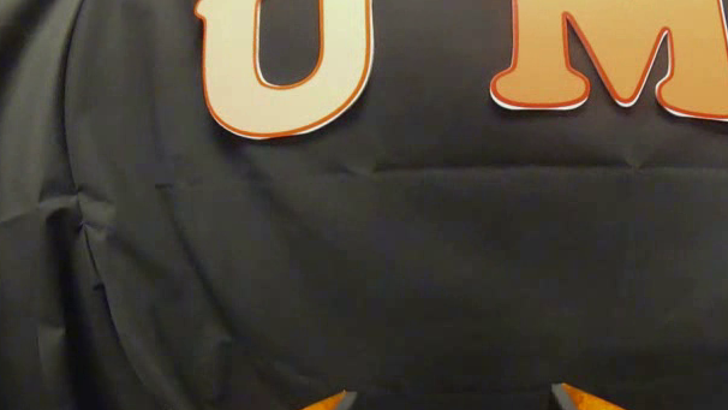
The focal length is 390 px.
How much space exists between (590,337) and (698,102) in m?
0.399

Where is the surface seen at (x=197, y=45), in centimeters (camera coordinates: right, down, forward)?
(-29.1, -30.6, 56.7)

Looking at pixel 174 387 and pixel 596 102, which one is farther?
pixel 174 387

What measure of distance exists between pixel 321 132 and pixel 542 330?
422mm

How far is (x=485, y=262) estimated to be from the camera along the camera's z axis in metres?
0.470

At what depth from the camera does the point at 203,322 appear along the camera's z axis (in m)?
0.673

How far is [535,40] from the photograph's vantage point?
1.322ft

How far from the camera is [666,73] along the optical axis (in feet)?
1.169

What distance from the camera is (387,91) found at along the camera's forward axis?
0.471 m

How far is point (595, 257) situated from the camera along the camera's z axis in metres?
0.427

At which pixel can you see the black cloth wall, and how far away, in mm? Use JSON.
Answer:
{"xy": [443, 278], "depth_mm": 492}

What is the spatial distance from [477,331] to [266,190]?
37.1 centimetres

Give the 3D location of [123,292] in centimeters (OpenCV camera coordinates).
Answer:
(-45.9, 16.2, 61.7)

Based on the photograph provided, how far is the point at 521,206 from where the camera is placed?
1.455ft

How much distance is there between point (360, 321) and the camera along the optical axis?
545 millimetres

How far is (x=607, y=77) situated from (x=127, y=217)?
2.523 feet

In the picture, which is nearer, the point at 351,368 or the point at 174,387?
the point at 351,368
